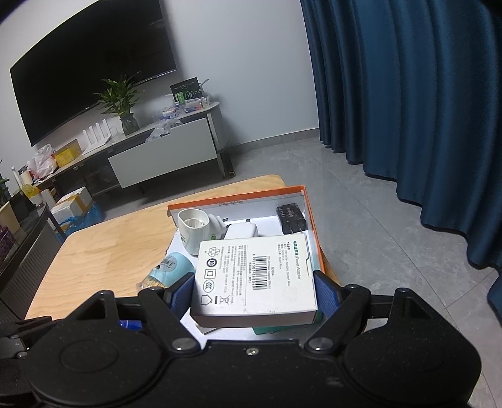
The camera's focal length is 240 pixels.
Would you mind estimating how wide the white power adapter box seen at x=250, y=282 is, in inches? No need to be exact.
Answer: 3 inches
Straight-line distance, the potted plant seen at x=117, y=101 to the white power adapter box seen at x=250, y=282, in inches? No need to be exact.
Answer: 59 inches
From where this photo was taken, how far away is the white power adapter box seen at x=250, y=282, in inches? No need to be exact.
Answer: 5 inches
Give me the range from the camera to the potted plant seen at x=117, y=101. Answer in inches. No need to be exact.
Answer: 44 inches
